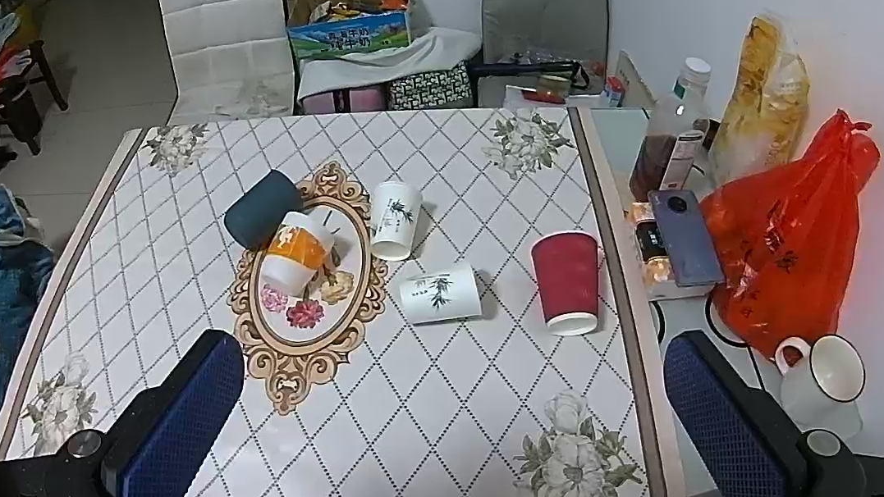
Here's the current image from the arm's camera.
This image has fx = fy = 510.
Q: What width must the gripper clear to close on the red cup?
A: approx. 7.9 centimetres
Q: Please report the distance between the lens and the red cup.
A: approx. 65.7 centimetres
